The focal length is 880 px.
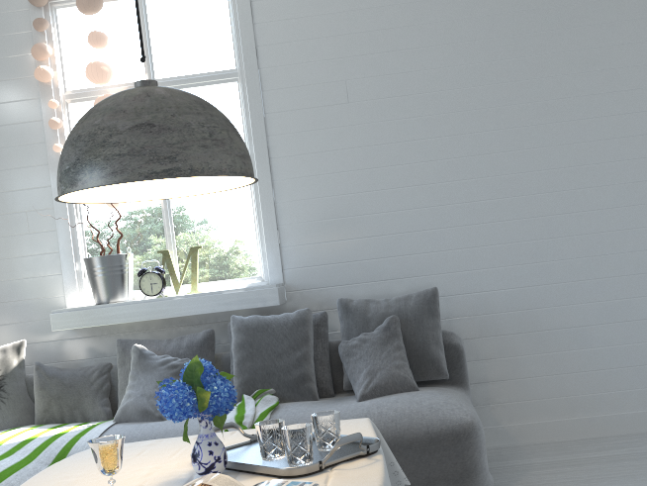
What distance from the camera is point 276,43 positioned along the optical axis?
585 cm

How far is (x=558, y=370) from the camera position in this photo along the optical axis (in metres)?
5.65

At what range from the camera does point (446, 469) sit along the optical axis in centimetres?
433

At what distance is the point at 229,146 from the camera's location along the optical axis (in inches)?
99.7

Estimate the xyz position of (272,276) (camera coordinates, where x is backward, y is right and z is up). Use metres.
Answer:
(-5.82, -0.34, -0.22)

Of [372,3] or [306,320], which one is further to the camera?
[372,3]

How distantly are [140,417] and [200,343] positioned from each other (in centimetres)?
65

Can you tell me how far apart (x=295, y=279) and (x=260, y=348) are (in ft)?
2.49

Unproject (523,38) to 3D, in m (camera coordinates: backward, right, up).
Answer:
(-5.70, 1.30, 1.32)

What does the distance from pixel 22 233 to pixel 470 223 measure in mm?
3002

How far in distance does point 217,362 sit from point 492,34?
2.75 meters

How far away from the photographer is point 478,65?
5726 mm

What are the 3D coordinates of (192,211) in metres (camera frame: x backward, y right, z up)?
(-5.96, -0.88, 0.21)

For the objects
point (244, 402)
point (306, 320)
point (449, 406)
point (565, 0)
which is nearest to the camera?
point (449, 406)

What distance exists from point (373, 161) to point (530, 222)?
110 centimetres

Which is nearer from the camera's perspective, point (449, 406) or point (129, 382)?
point (449, 406)

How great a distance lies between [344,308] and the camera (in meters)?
5.37

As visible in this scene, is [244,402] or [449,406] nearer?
[449,406]

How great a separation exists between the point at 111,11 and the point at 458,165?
255 centimetres

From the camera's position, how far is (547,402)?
5.65 metres

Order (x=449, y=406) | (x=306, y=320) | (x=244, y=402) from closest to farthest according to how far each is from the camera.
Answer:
1. (x=449, y=406)
2. (x=244, y=402)
3. (x=306, y=320)

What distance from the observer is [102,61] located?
19.1 ft

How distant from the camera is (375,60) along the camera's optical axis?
579cm
